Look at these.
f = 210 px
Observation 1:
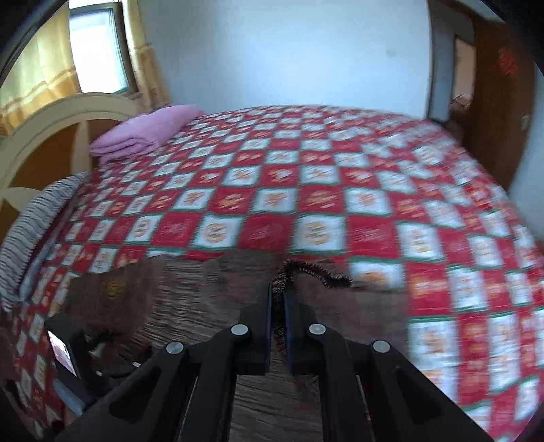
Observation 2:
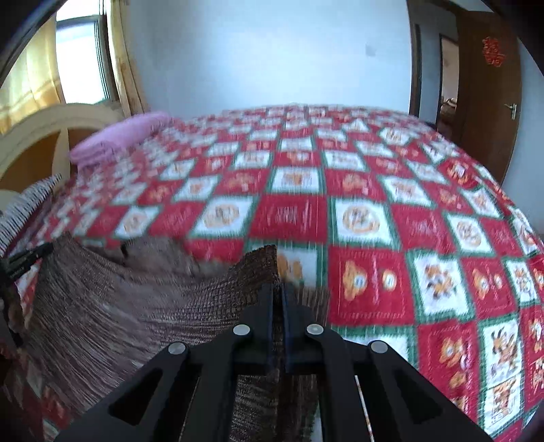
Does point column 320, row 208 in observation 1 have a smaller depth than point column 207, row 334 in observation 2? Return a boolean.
False
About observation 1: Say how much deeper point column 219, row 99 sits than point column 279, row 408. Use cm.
Around 148.5 centimeters
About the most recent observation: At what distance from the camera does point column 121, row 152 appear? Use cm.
Around 72.3 centimeters
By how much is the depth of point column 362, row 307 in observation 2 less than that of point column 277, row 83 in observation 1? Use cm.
134.9 centimeters
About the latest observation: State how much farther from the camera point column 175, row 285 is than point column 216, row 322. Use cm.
Around 3.7 centimeters
